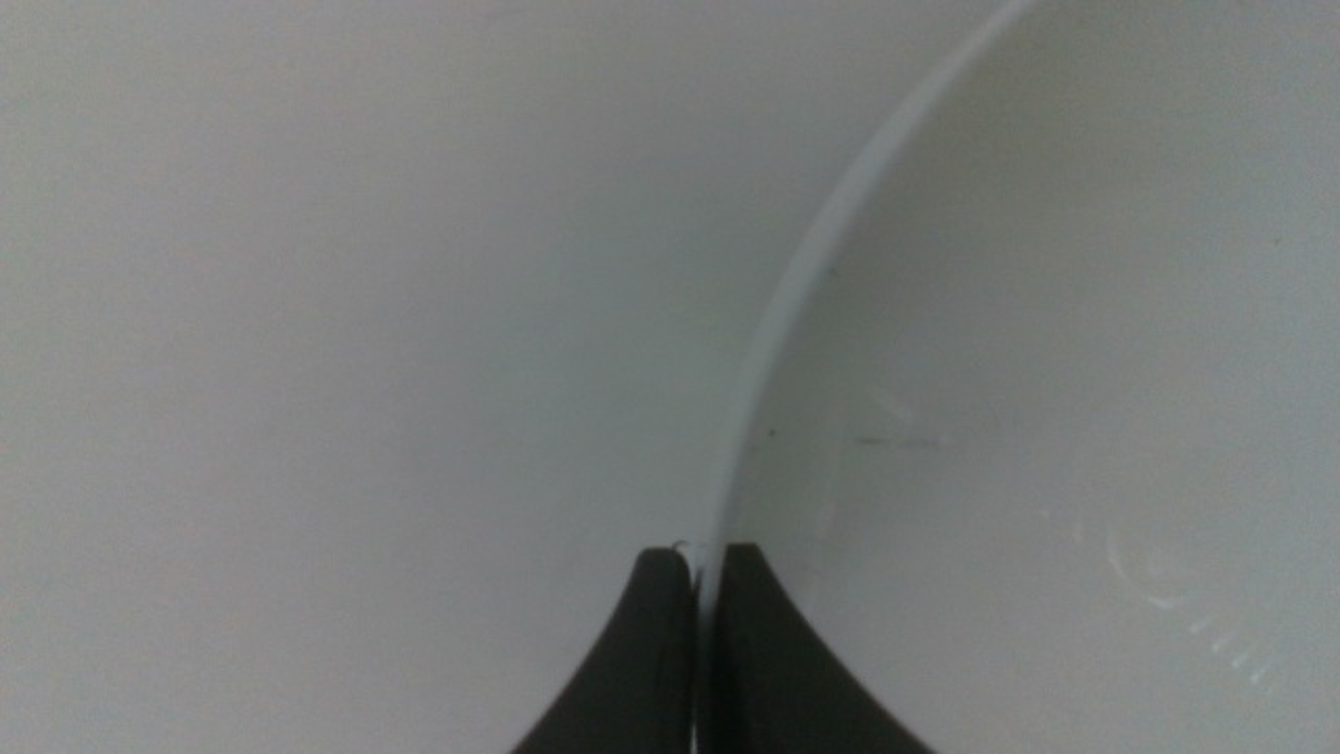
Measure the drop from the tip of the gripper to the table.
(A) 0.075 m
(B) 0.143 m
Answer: B
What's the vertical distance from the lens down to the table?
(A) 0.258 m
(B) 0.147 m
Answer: A
